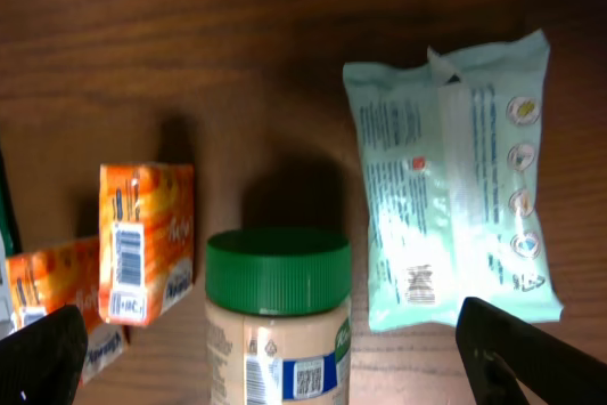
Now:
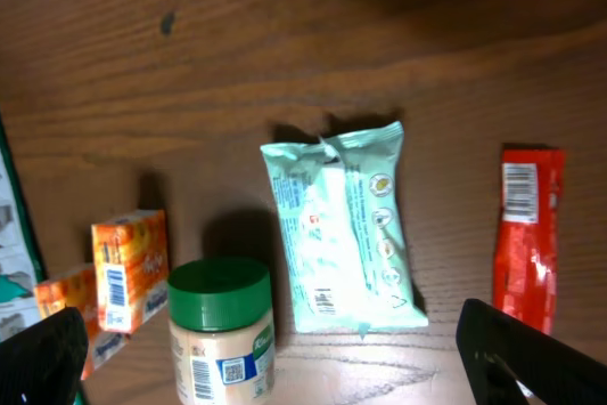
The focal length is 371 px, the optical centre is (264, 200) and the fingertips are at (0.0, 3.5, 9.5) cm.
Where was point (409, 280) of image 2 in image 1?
[546, 251]
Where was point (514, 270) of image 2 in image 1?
out of view
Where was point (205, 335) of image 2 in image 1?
[268, 323]
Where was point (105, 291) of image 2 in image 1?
[111, 264]
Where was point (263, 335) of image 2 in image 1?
[346, 328]
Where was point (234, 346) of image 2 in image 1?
[309, 340]
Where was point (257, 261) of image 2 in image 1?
[324, 230]
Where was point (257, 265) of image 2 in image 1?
[328, 232]
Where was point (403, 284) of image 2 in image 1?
[541, 256]
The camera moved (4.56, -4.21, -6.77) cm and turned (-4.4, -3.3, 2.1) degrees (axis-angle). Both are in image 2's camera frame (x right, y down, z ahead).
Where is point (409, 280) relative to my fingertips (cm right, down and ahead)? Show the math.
In image 1: (546, 251)
Lens distortion: small
With the camera's turn undone = (546, 251) rotated by (4.4, 3.3, -2.1) degrees = (580, 213)
Shift in x = 580 - 409 = 171 px
Pixels from centre = 580 - 264 = 316 px
Depth = (focal length × move right - pixels from centre × move ahead) / shift = (371 × 4.56 - 316 × (-6.77)) / 171 = (1691.76 - (-2139.32)) / 171 = 3831.08 / 171 = 22.4 cm
Right of the camera = (x - centre x) × depth / focal length = (409 - 264) × 22.4 / 371 = 8.8 cm
Down from the camera = (y - centre y) × depth / focal length = (280 - 200) × 22.4 / 371 = 4.8 cm
From the fingertips = (right, down, depth) - fingertips = (8.8, 4.8, 22.4) - (0.0, 3.5, 9.5) = (8.8, 1.3, 12.9) cm
Would closing now pinch that exact spot? no
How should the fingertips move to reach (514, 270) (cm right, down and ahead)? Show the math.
In image 1: out of view, so can't triangulate
Depth ≈ 21.2 cm
Right of the camera ≈ 14.5 cm
Down from the camera ≈ 4.1 cm
From the fingertips = (right, down, depth) - fingertips = (14.5, 4.1, 21.2) - (0.0, 3.5, 9.5) = (14.5, 0.6, 11.7) cm
Would closing now pinch that exact spot? no
